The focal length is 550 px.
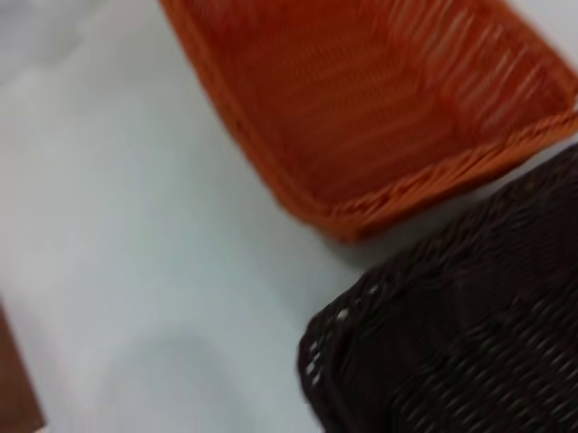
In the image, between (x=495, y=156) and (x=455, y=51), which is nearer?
(x=495, y=156)

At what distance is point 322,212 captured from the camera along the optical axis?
29.2 cm

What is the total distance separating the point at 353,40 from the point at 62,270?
0.291 metres

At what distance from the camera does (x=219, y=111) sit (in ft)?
1.146

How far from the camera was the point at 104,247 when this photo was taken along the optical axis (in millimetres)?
387

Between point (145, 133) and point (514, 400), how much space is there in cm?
32.0

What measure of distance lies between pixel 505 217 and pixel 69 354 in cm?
27.5

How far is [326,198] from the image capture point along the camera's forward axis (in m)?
0.387

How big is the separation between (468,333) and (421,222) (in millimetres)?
89

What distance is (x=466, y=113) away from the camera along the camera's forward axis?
40.9 centimetres

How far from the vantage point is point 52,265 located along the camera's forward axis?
382mm

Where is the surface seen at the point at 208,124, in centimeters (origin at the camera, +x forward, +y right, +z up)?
(43.5, -6.9, 7.5)

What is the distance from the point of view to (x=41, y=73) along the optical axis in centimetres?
46.6

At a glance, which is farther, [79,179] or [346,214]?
[79,179]

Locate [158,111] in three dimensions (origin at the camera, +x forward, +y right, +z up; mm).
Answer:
(443, -110, 86)

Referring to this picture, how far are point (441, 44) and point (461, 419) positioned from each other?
0.894 feet

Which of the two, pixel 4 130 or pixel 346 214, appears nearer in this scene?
pixel 346 214

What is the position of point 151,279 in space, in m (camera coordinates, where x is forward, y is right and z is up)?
(0.374, -0.098, -0.042)

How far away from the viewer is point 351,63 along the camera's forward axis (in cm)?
44.8

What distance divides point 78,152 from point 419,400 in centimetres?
30.5

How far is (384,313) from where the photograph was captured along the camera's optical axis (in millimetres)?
274
